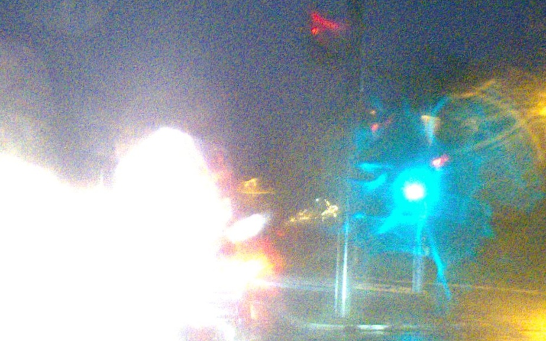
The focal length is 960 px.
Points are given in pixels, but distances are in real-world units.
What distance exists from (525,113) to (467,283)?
1363 centimetres

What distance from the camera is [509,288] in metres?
28.4

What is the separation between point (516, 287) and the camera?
2828 centimetres

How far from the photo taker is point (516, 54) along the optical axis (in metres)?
43.2

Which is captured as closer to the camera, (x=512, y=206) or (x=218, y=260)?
(x=218, y=260)

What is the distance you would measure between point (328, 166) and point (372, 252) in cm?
3174

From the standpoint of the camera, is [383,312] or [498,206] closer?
[383,312]

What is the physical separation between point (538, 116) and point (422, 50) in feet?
58.7

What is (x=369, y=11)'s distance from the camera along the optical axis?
16.6m

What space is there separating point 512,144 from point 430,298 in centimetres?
2079

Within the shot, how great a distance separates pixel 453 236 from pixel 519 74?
770cm

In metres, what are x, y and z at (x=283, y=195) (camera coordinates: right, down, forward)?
(0.73, 1.64, 66.01)

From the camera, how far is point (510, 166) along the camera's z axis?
42.6 meters

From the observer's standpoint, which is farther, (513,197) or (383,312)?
(513,197)

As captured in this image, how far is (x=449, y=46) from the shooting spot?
25.0m

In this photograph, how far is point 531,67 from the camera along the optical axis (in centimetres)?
4202

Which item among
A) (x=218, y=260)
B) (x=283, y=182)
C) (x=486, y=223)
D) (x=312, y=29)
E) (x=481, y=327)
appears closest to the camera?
(x=218, y=260)

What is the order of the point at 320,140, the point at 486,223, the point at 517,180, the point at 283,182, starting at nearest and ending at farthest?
1. the point at 320,140
2. the point at 486,223
3. the point at 517,180
4. the point at 283,182

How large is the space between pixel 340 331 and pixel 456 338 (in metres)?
2.16

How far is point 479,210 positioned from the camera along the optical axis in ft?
137

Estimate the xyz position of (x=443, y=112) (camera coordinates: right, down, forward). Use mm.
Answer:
(4422, -1418, 25341)

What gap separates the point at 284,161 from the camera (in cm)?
6598

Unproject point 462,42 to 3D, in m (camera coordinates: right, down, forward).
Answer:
(4.78, -3.09, 24.94)
